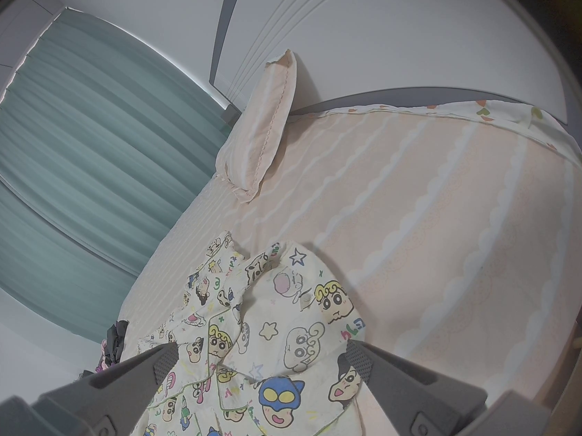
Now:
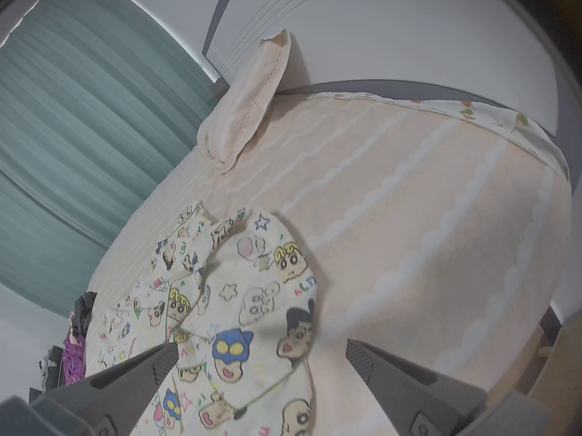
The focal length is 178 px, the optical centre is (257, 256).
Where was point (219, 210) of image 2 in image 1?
[249, 242]
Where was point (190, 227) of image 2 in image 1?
[221, 261]
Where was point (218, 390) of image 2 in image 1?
[266, 434]
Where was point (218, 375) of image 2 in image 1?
[266, 420]
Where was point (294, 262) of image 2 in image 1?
[339, 302]
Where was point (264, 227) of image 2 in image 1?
[301, 262]
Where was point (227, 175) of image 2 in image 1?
[252, 204]
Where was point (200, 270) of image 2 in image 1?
[237, 306]
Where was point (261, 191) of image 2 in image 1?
[291, 221]
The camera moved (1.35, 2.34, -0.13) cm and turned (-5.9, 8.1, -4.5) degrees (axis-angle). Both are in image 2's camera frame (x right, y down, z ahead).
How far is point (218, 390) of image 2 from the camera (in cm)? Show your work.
Same point in image 1: (266, 434)
Lens distortion: too large to triangulate
Estimated depth ≈ 13.6 cm
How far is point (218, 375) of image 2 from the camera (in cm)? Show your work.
Same point in image 1: (266, 420)
Lens distortion: too large to triangulate
Estimated depth ≈ 13.7 cm
